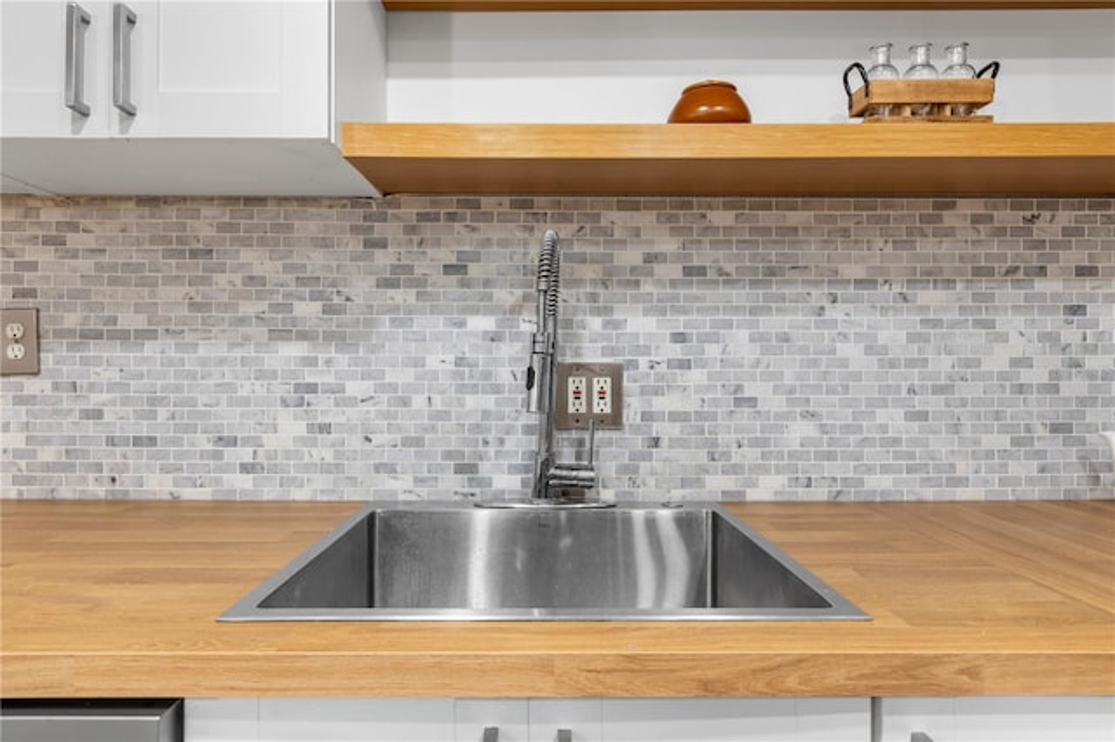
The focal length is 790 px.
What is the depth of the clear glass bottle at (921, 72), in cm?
128.9
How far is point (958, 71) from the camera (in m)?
1.289
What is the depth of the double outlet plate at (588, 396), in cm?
146.7
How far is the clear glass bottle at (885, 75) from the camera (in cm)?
130.8
